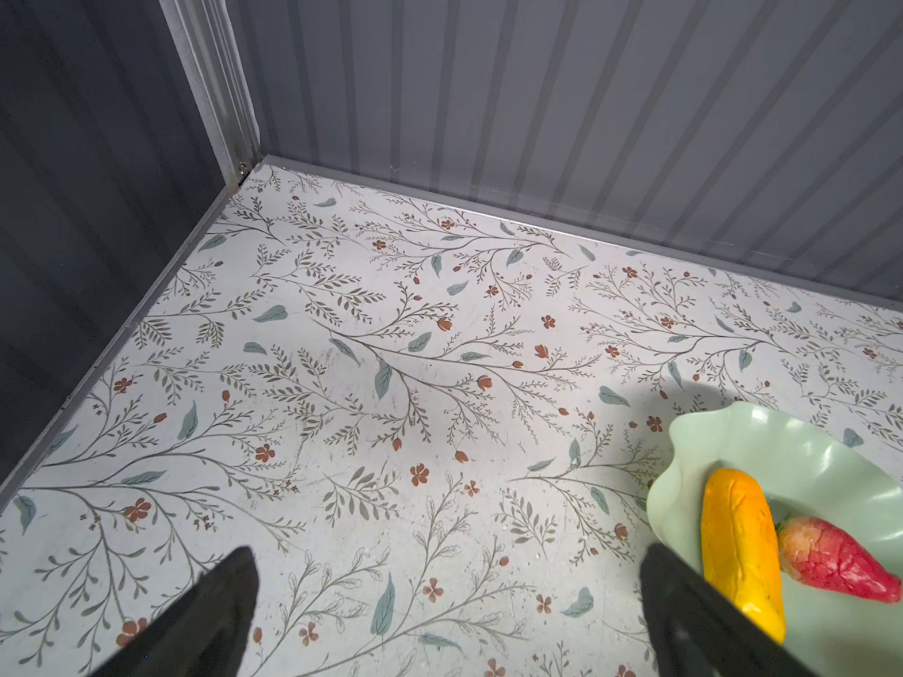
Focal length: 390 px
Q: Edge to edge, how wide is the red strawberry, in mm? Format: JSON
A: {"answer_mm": 40}
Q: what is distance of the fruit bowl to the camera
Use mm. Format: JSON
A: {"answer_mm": 270}
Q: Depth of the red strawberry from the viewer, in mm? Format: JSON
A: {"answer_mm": 284}
